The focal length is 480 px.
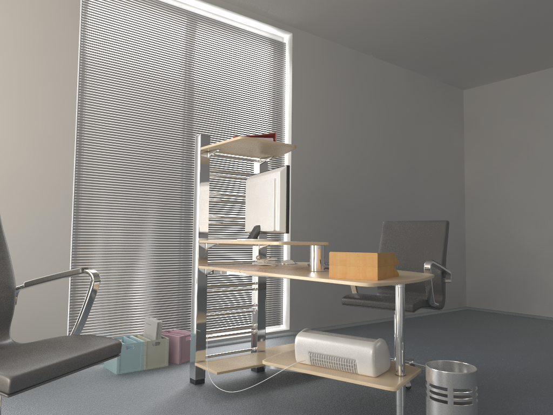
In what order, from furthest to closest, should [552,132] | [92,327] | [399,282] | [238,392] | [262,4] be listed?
[552,132]
[262,4]
[92,327]
[238,392]
[399,282]

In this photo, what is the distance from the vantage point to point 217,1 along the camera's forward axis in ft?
13.8

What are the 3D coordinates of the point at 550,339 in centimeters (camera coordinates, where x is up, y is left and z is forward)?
(-123, -257, 448)

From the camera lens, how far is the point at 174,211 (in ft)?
12.9

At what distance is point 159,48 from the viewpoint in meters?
3.91

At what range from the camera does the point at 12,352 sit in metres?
1.48

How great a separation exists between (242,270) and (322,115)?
9.01 ft

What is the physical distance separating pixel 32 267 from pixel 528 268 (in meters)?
5.40

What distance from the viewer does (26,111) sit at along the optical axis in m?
3.21

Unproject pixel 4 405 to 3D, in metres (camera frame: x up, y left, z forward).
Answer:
(-1.06, 1.45, 2.56)

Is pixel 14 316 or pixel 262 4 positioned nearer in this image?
pixel 14 316

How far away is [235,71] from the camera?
4.36m

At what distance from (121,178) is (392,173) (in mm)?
3200

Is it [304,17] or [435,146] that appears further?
[435,146]

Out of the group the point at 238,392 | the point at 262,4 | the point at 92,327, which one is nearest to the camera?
the point at 238,392

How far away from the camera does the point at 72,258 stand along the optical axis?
11.2 feet

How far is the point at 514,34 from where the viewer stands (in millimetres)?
4841

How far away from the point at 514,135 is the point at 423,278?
4.66 meters

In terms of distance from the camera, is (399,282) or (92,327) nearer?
(399,282)

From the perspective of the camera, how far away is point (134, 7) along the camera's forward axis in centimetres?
379

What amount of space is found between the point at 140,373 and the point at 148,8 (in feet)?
9.18

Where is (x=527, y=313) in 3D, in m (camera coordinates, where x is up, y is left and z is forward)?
(-1.28, -3.05, 5.82)

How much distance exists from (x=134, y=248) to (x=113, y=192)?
1.52ft
